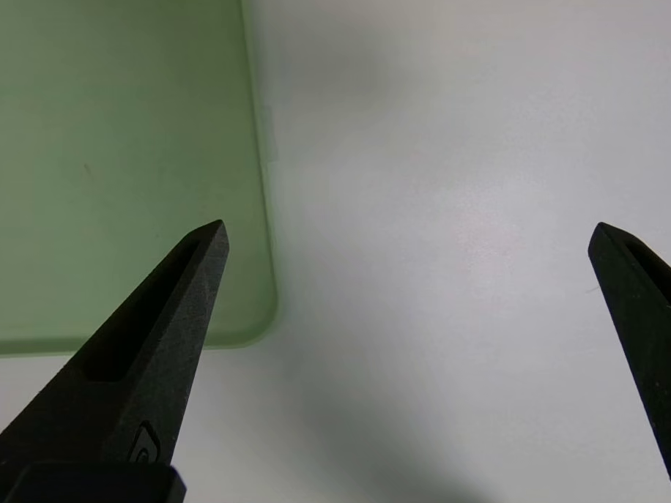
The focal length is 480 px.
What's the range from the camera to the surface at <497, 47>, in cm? 25.5 cm.
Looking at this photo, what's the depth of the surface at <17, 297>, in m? 0.316 m.
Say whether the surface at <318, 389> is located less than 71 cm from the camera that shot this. Yes.
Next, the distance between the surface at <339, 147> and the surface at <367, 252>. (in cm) 6.5 cm.
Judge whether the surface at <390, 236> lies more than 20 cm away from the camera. Yes.
